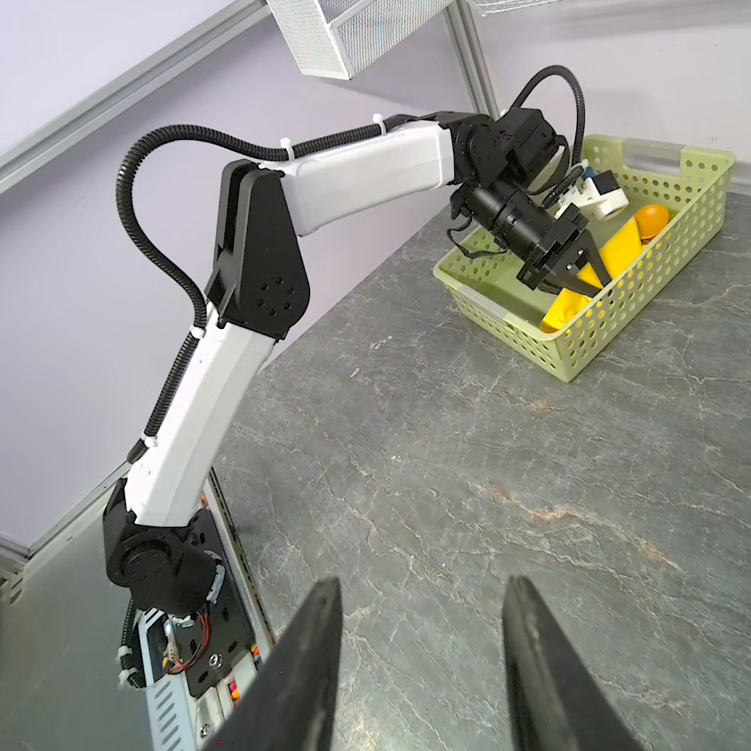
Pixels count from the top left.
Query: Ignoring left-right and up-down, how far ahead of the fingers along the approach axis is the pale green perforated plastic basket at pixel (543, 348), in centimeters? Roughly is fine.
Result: Still 35 cm.
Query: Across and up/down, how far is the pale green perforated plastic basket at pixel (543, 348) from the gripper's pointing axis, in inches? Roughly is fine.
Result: Move the gripper 5 in right and 5 in down.
